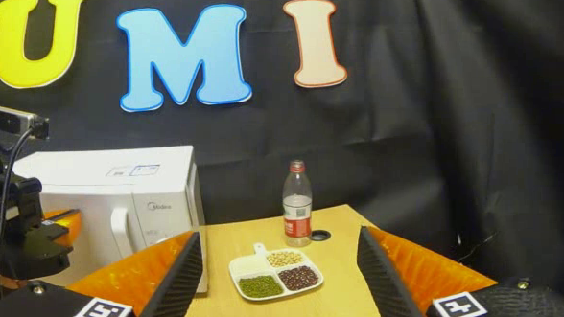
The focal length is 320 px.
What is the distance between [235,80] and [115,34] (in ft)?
1.153

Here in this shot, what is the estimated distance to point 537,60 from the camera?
52.5 cm

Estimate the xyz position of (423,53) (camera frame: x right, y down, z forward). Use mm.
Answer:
(441, -350, 819)

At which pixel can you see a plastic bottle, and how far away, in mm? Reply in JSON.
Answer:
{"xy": [296, 204], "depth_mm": 649}

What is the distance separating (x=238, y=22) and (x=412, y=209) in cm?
80.2

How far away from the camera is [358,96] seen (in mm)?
855

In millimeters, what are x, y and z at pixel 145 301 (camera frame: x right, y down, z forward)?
(-46, 59, 90)

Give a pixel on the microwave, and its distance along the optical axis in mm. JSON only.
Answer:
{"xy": [124, 192], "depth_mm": 398}

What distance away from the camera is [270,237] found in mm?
719

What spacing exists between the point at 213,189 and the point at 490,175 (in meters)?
0.760

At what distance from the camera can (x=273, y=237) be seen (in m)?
0.718

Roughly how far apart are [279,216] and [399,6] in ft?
2.663

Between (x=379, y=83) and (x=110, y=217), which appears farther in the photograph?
(x=379, y=83)

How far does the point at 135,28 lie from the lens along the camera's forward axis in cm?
65.2

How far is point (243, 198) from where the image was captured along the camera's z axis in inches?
32.46

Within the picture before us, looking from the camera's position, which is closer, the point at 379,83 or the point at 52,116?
the point at 52,116

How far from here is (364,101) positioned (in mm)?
863

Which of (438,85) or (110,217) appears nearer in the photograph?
(110,217)

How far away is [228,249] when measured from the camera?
2.154 ft
